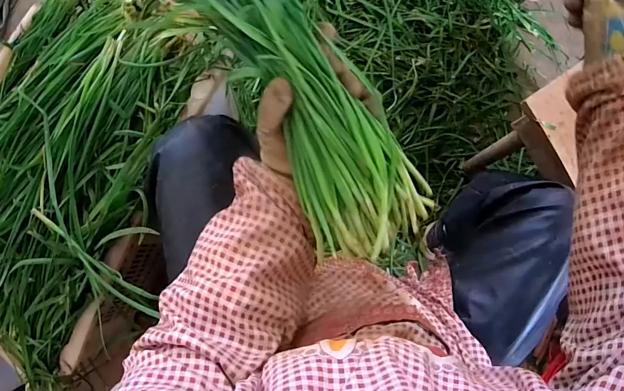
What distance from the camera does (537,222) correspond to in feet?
1.38

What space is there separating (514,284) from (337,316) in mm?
226

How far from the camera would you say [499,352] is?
1.250ft

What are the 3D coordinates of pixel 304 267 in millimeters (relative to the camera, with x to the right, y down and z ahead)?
(-7, 70, 364)

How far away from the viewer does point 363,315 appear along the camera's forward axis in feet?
1.18

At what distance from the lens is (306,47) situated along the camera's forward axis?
0.29 metres

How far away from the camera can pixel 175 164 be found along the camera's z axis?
39.5cm

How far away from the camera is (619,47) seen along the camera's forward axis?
0.641 feet

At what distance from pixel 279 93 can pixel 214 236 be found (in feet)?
0.48

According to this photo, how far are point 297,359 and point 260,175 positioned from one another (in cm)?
16.2

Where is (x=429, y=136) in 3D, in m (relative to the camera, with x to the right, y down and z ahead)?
(0.265, -0.132, 0.816)

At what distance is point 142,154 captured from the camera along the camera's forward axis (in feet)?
1.47

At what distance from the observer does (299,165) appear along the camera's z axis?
312mm

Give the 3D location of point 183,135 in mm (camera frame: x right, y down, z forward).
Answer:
(-146, -68, 407)

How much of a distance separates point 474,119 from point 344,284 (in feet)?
2.11

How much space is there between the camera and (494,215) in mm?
466
